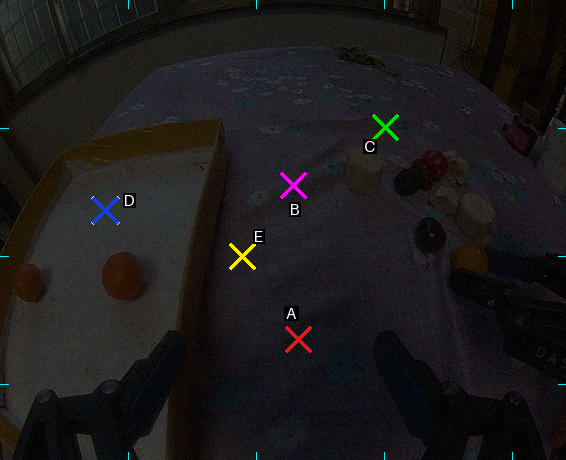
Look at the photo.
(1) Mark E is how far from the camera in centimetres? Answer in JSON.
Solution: {"estimate_cm": 18.8}
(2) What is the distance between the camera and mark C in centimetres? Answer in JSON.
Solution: {"estimate_cm": 27.1}
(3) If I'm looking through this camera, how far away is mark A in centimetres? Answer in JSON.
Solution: {"estimate_cm": 15.0}
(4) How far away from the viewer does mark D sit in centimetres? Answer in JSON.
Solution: {"estimate_cm": 22.0}
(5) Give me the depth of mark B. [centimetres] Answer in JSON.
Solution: {"estimate_cm": 21.9}
